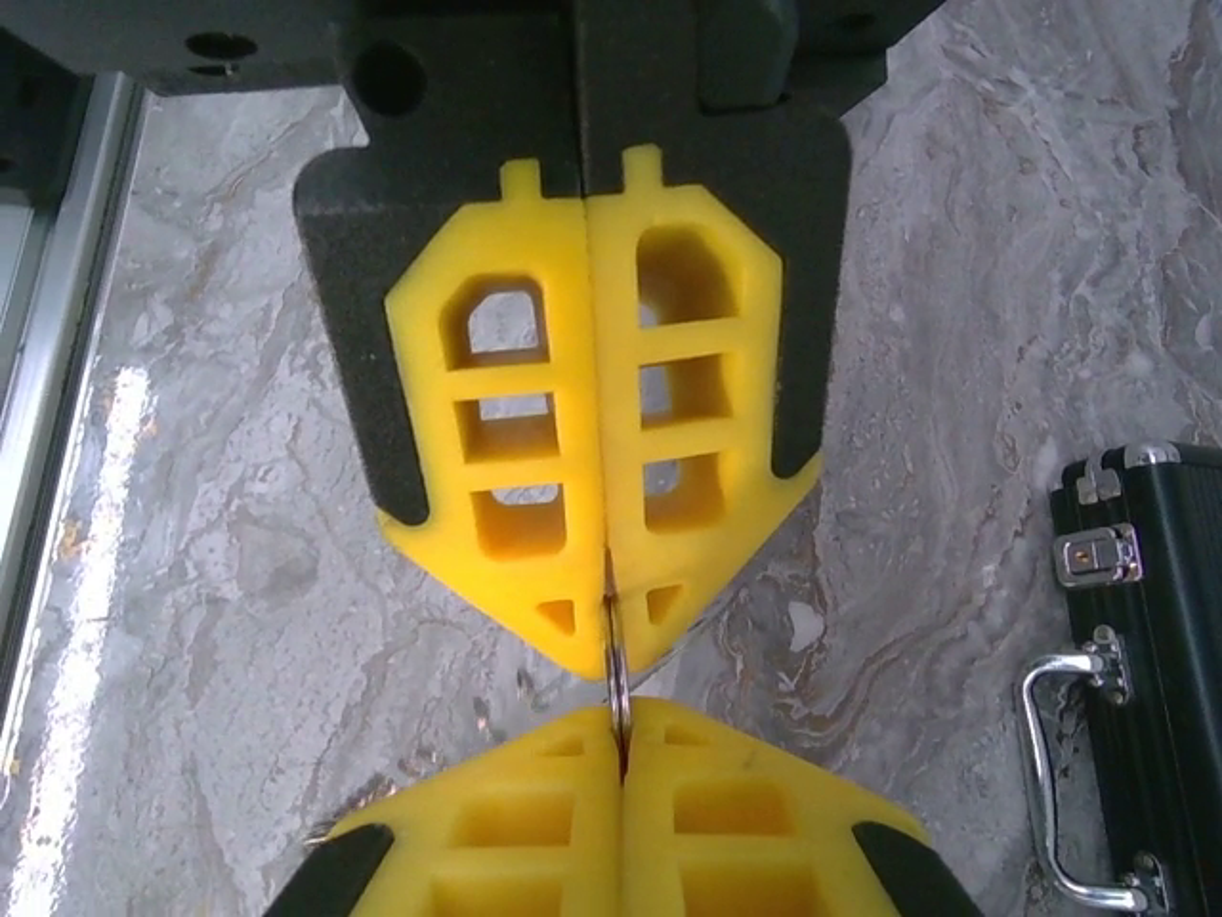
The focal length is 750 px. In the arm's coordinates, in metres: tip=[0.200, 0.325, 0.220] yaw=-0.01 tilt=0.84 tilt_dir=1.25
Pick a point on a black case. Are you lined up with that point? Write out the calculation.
Black case: pixel (1156, 744)
Spot straight below the gripper: (443, 733)
Error right in the image ≈ 0.296 m
Error up in the image ≈ -0.010 m
Image right, in the arm's axes = (cos(yaw), sin(yaw)) = (cos(-0.01), sin(-0.01)) = (1.000, -0.010)
Image up, in the arm's axes = (-sin(yaw), cos(yaw)) = (0.010, 1.000)
Move = error right × image right + error up × image up = 0.296 × (1.000, -0.010) + (-0.010) × (0.010, 1.000) = (0.296, -0.013) m
New position = tip + move = (0.200, 0.325) + (0.296, -0.013) = (0.496, 0.312) m
Length of the move = √(0.296² + (-0.013)²) = 0.296 m
Lined up (within 0.02 m)? 0.296 ≥ 0.02, so no
